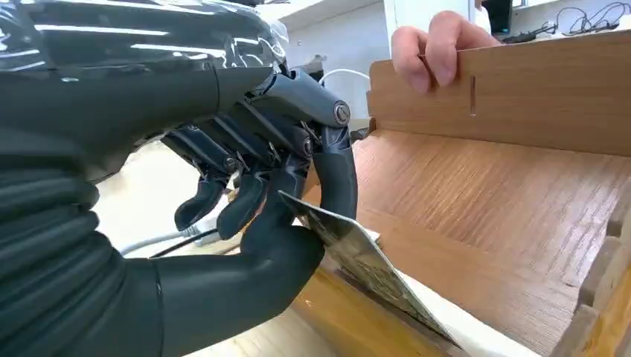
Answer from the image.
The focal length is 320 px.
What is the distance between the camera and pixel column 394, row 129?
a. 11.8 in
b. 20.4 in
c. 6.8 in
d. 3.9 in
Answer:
a
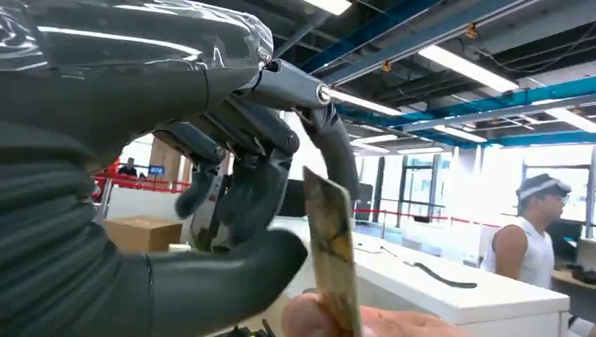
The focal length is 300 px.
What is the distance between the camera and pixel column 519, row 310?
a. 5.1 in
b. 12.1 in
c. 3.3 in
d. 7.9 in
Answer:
b
